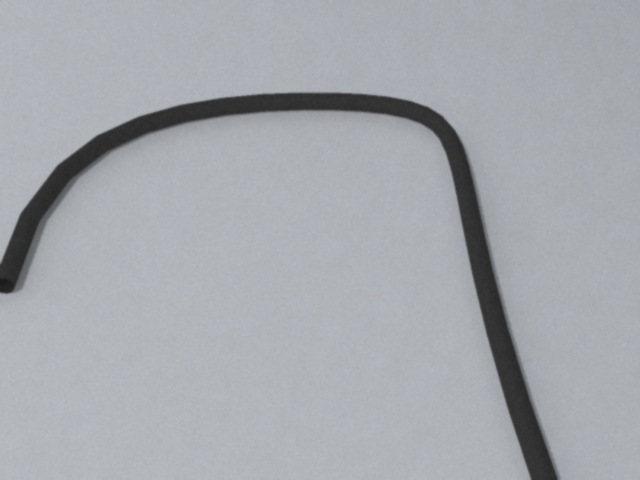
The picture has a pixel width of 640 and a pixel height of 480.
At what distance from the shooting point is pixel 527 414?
0.302 meters

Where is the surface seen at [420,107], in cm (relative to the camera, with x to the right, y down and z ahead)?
(3.5, -4.7, 40.7)

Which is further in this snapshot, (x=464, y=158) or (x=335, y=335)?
(x=464, y=158)

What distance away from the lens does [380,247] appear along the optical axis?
1.180 feet

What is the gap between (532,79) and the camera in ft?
1.423

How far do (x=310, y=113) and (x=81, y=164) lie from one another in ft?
0.277

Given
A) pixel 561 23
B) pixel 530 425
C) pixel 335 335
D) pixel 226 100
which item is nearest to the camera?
pixel 530 425

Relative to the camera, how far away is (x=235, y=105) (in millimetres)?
407

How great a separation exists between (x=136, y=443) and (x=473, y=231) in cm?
12.4

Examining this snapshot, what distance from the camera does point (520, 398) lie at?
30.6 centimetres

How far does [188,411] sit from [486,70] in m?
0.196

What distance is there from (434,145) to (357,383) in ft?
0.375

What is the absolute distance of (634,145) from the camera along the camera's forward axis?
40.4 centimetres

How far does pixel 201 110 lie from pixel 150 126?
1.9cm

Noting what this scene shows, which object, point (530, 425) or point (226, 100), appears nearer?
point (530, 425)

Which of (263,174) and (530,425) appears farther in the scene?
(263,174)

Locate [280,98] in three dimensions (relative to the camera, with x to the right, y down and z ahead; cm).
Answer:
(-1.4, -5.0, 40.9)

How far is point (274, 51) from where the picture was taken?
0.444 meters

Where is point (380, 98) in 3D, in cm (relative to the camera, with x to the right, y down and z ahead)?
(2.1, -5.0, 41.0)

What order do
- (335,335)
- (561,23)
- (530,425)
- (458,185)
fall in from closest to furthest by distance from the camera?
(530,425) → (335,335) → (458,185) → (561,23)

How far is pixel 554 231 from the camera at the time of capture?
14.47 inches

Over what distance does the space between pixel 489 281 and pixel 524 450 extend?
0.061m

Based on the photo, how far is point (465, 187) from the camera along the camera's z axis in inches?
14.69
